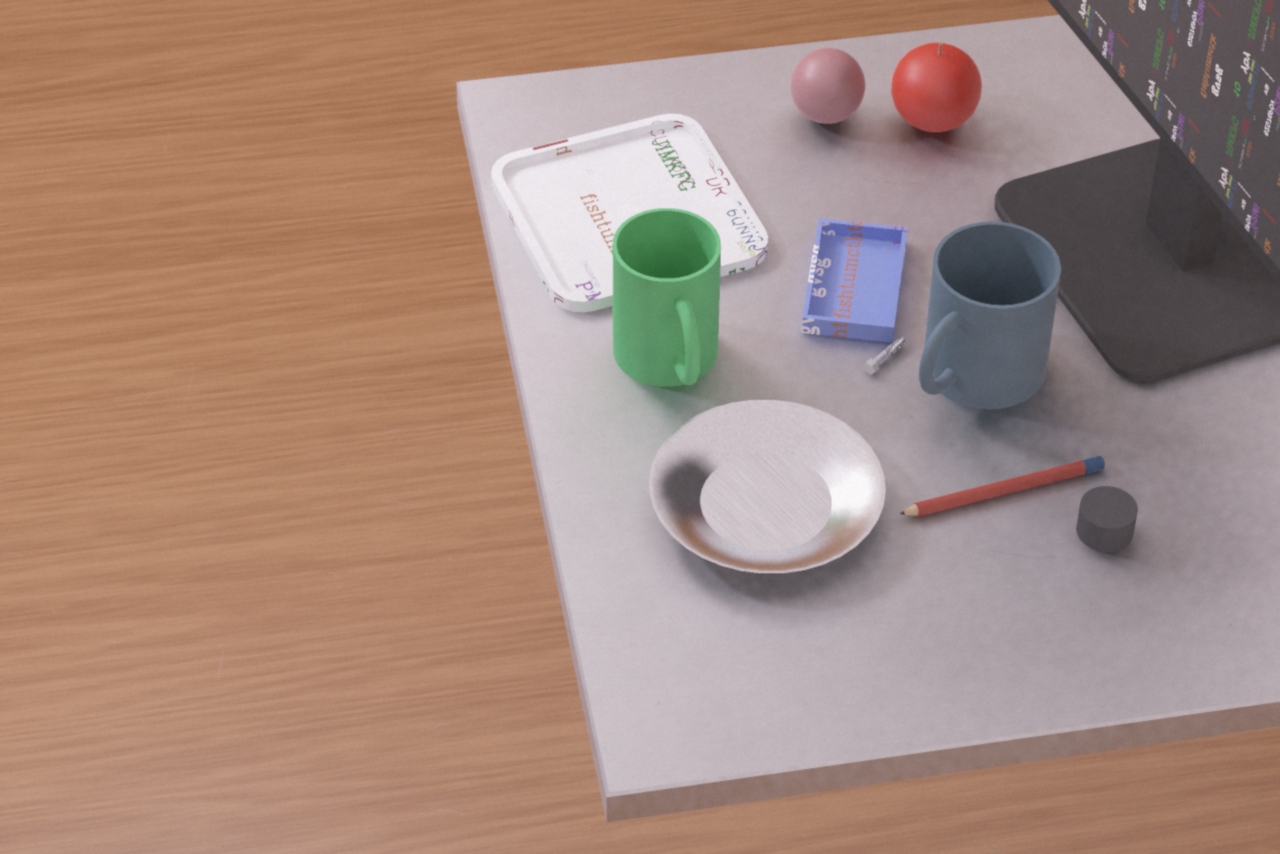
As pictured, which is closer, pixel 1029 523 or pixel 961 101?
pixel 1029 523

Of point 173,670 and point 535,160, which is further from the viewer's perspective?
point 173,670

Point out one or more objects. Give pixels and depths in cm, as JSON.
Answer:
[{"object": "mug", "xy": [987, 336], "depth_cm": 198.8}, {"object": "ball", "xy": [827, 85], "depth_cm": 220.6}]

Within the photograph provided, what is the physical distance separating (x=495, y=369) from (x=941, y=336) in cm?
118.4

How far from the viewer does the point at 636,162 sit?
221.1 centimetres

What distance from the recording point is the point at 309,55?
11.361 feet

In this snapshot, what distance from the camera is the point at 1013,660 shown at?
1.883 m

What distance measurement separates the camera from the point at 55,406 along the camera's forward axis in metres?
3.065

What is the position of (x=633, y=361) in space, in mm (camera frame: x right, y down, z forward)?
(-4, -45, 2045)

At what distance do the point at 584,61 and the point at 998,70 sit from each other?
1.223 meters

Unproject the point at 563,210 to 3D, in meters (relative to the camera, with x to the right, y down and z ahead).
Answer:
(-0.056, -0.159, 2.174)

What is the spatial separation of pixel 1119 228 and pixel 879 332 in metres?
0.210

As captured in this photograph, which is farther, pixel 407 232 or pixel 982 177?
pixel 407 232

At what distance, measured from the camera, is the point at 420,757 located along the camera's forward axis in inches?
108.29

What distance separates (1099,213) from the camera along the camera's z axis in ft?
7.095

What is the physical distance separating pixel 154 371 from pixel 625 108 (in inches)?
39.18

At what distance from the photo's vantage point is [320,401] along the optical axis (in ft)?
10.075

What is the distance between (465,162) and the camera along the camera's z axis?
10.931 ft
